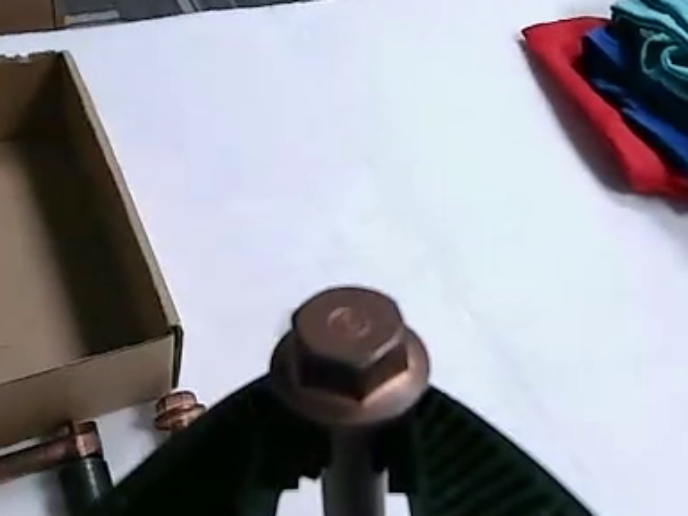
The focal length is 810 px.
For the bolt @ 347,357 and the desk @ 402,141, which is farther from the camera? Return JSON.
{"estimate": "desk"}
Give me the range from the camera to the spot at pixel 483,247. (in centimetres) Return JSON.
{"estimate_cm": 42.0}
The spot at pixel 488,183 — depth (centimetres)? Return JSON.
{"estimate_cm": 44.7}
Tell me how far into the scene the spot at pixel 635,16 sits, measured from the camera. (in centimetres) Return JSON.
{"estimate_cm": 49.5}
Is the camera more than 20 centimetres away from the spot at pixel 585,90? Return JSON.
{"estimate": true}
